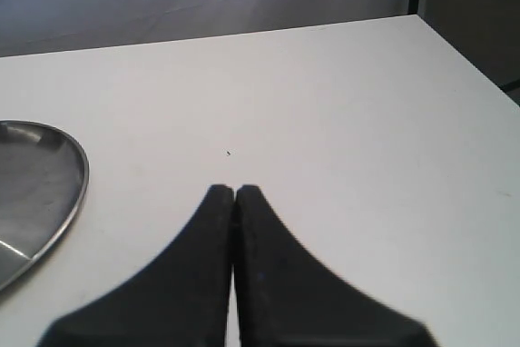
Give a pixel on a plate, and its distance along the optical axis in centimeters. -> x=3, y=189, 40 cm
